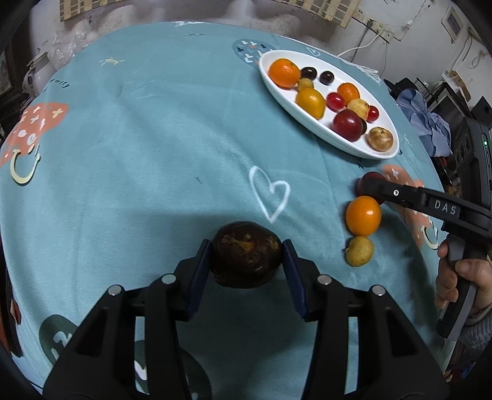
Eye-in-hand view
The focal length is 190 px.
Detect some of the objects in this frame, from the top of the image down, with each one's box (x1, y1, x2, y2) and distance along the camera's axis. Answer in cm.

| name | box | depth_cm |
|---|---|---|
| white oval plate | [259, 50, 399, 159] | 17.4 |
| orange fruit | [268, 58, 301, 89] | 21.1 |
| dark purple grape | [301, 67, 317, 81] | 24.9 |
| dark purple grape | [319, 71, 335, 86] | 27.2 |
| yellow round fruit | [296, 78, 314, 92] | 22.4 |
| orange fruit | [337, 83, 360, 106] | 24.1 |
| orange fruit | [295, 88, 326, 120] | 18.8 |
| red cherry | [326, 92, 345, 112] | 23.1 |
| yellow round fruit | [347, 98, 370, 120] | 22.7 |
| red cherry | [367, 106, 380, 123] | 24.8 |
| red cherry | [331, 109, 363, 142] | 18.4 |
| orange fruit | [345, 196, 382, 236] | 14.4 |
| yellow round fruit | [345, 236, 374, 267] | 13.8 |

